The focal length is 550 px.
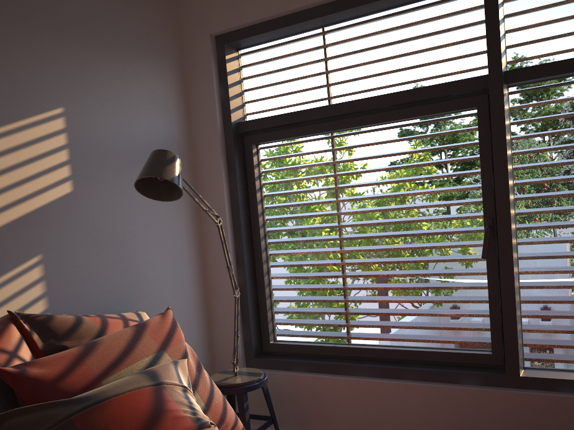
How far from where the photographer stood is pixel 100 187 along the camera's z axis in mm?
2660

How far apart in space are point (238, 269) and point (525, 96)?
1.77 m

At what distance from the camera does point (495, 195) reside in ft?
8.14

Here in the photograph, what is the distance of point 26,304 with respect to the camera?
2.27 m

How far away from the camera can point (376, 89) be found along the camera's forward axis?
9.44 feet

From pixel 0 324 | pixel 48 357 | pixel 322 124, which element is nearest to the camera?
pixel 48 357

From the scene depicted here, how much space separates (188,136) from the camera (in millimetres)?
3245

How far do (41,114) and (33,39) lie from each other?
0.32 m

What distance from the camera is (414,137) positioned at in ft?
9.15

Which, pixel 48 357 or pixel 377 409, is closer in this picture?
pixel 48 357

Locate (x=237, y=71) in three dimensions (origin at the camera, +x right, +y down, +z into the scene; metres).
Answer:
(-0.29, -0.84, 3.29)

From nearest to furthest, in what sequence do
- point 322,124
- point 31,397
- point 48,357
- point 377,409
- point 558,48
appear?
point 31,397 < point 48,357 < point 558,48 < point 377,409 < point 322,124

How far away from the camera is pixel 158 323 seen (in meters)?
2.17

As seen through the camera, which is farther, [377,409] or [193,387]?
[377,409]

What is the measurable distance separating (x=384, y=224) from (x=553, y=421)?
121cm

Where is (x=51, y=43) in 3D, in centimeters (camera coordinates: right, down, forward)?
(-104, -75, 250)

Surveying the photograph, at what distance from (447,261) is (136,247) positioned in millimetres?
1582

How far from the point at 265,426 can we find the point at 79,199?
4.72 feet

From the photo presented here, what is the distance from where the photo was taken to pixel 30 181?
7.71 feet

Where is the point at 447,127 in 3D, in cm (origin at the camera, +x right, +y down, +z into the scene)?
(78, -42, 270)

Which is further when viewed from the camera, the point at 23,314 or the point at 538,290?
the point at 538,290

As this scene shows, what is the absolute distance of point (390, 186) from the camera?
2.86 metres

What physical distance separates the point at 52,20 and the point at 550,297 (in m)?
2.57
